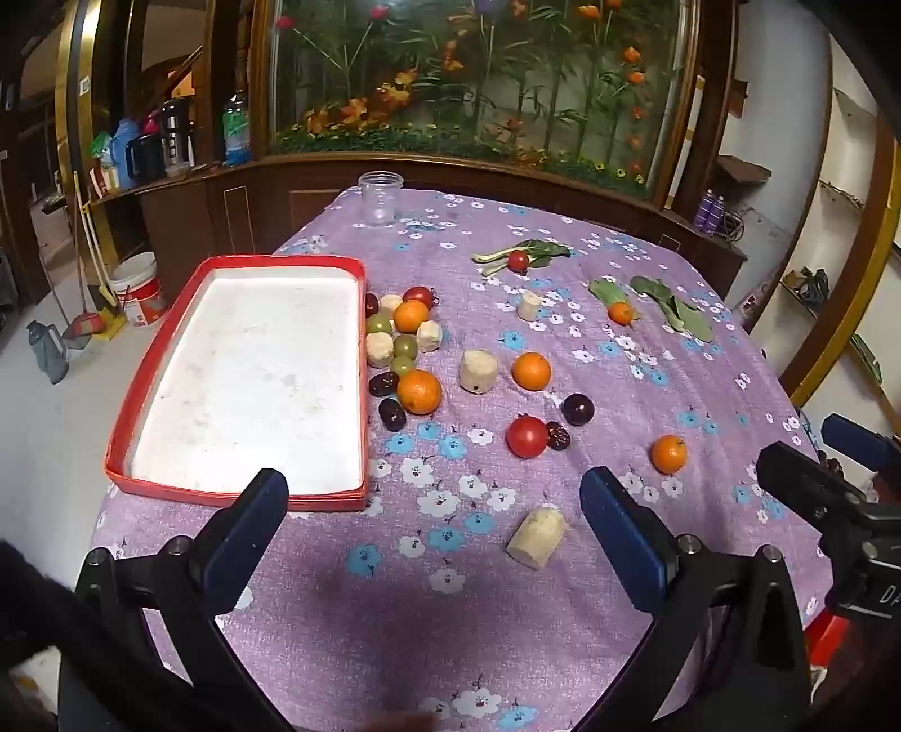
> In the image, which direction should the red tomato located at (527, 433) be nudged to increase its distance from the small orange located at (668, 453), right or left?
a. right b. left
b.
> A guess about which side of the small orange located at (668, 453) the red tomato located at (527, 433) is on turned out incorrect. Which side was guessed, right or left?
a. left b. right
b.
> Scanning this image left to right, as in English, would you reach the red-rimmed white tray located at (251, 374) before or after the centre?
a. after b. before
b.
